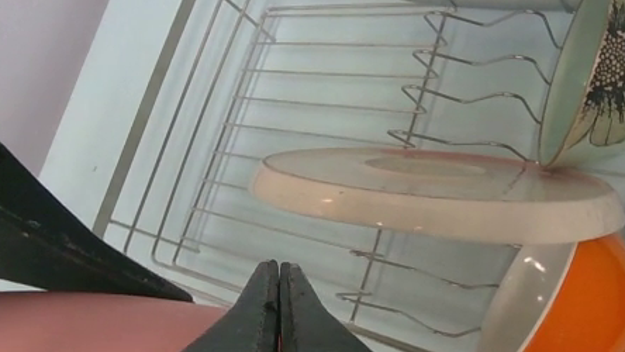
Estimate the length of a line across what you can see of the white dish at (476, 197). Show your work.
Real span ≈ 17.9 cm
Edge pixels: (256, 173), (624, 214)
Span in the image = √((624 - 256)² + (214 - 173)²) = 370 px
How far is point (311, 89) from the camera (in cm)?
52.4
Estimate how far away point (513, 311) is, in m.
0.30
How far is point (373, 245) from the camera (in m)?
0.44
